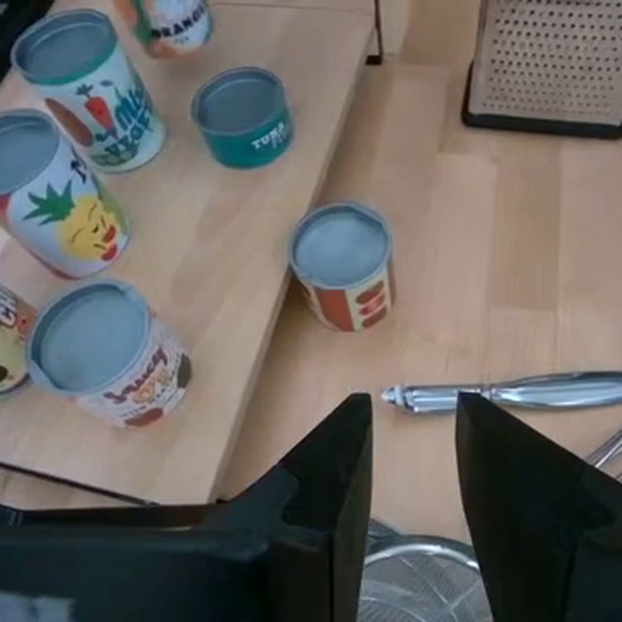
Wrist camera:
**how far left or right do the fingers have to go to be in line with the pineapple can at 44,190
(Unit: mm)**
180 millimetres to the left

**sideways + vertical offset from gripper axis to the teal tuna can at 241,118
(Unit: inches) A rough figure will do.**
4 inches to the left / 2 inches up

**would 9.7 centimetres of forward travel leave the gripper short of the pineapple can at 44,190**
yes

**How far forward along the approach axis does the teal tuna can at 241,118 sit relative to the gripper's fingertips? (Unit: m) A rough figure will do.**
approximately 0.31 metres

